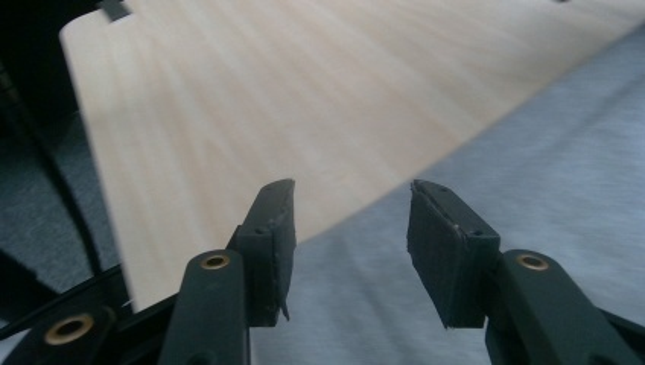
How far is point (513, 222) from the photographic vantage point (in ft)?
0.53

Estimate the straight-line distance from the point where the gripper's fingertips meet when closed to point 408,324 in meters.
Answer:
0.07

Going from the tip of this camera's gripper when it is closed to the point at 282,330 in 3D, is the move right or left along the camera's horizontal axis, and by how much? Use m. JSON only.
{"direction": "left", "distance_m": 0.026}

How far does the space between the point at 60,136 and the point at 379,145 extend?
4.137ft

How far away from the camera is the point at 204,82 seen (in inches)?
9.73

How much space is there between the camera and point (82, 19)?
0.32 meters

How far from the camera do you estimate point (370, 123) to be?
0.21 metres

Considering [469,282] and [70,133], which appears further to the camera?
[70,133]

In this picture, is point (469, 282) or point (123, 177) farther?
point (123, 177)

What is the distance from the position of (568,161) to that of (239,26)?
0.860 ft

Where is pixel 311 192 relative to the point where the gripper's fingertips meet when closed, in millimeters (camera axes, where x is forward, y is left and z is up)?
(72, 15, 1)

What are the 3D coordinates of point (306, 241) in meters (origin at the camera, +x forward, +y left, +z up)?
(0.168, 0.008, -0.030)

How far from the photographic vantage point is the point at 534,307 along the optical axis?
56mm

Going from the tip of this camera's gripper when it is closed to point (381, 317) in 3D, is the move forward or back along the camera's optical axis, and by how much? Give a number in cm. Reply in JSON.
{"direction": "forward", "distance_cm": 3.3}

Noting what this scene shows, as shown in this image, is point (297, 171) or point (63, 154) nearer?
point (297, 171)

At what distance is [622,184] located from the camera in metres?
0.17

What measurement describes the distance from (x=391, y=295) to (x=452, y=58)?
0.17m

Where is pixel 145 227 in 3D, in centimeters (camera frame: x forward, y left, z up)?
(18.2, 9.8, -2.5)

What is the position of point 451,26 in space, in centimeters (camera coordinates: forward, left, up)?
(25.5, -10.0, 12.1)

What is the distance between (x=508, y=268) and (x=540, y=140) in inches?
6.14

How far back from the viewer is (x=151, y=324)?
6.4 centimetres

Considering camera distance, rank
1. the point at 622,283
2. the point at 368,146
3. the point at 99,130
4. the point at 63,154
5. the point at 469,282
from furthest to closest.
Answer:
the point at 63,154
the point at 99,130
the point at 368,146
the point at 622,283
the point at 469,282

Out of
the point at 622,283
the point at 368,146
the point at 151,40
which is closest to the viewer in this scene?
the point at 622,283

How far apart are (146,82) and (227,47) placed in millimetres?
68

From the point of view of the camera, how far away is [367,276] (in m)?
0.15

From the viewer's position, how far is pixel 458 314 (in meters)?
0.08

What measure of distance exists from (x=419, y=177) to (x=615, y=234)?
0.306 ft
